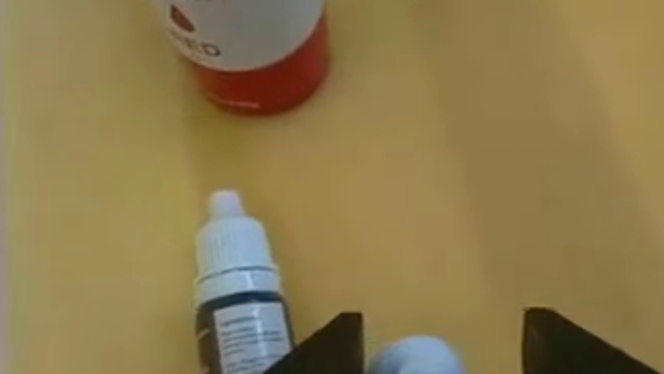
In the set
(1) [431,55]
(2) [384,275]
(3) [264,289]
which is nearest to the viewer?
(3) [264,289]

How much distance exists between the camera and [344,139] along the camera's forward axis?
155 mm

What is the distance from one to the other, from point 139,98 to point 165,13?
40 mm

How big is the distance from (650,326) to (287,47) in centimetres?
9.7

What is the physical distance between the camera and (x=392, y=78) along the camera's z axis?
6.34 inches

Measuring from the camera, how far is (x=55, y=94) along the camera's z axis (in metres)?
0.164

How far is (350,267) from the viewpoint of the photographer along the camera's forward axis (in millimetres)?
143

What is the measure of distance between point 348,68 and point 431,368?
77 mm

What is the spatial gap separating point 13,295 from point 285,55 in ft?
0.254

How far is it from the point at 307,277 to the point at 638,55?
0.323 feet

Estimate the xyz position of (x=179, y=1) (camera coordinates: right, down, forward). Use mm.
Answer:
(-26, -32, 120)

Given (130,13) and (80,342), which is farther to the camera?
(130,13)

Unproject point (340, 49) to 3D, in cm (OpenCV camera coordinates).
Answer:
(0.2, -3.4, 16.5)

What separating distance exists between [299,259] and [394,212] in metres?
0.024

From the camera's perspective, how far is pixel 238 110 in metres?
0.156

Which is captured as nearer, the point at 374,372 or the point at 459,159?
the point at 374,372

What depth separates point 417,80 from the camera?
160 mm

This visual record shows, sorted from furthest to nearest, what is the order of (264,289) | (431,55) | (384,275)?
(431,55)
(384,275)
(264,289)

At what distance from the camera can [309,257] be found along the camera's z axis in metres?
0.145

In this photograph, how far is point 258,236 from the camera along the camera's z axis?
0.420 feet

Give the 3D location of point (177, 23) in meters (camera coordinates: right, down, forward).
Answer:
(-0.028, -0.030, 0.128)

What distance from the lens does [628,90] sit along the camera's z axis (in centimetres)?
15.6

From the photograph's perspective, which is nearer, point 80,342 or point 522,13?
point 80,342
